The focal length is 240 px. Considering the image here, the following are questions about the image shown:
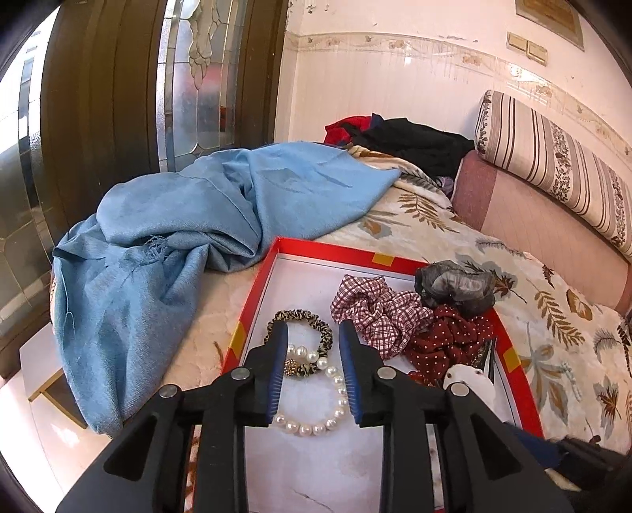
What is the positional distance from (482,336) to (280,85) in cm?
121.7

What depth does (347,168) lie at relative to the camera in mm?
574

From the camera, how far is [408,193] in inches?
21.51

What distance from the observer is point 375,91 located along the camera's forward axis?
783 millimetres

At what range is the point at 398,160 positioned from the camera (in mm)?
611

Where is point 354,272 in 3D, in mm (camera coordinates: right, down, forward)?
(46, 10, 277)

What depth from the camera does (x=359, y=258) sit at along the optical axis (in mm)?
280

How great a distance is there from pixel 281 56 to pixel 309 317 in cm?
118.4

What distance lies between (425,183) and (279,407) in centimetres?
63.3

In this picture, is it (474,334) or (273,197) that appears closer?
(474,334)

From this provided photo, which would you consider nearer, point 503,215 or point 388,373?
point 388,373

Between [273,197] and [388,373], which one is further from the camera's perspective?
[273,197]

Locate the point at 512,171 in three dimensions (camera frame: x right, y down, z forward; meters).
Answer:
(0.521, -0.245, 0.446)

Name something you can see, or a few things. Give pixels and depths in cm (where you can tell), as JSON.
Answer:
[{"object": "white cherry-print scrunchie", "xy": [470, 381]}, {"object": "leopard-print hair tie", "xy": [302, 322]}, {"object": "dotted maroon scrunchie", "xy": [450, 339], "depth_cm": 17.9}, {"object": "red-rimmed tray", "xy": [253, 308], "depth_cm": 20.1}, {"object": "pearl bracelet", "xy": [316, 410]}, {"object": "bed", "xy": [553, 316]}]

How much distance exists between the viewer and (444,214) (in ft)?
1.69

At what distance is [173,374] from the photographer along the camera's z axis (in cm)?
15.5

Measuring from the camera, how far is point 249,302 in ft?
0.64

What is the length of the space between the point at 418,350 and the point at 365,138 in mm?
743
